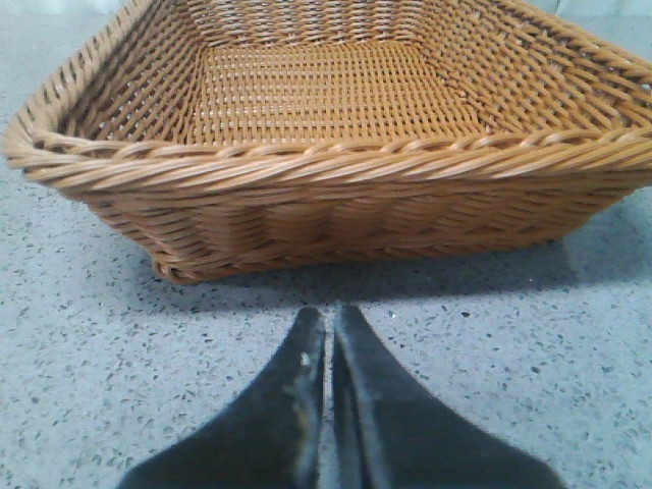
[INFO] true distance point (498, 349) to point (170, 265): 0.121 m
[INFO] lens-to-point (498, 349) distance: 0.172 m
[INFO] point (336, 378)–point (548, 329) distance: 0.111 m
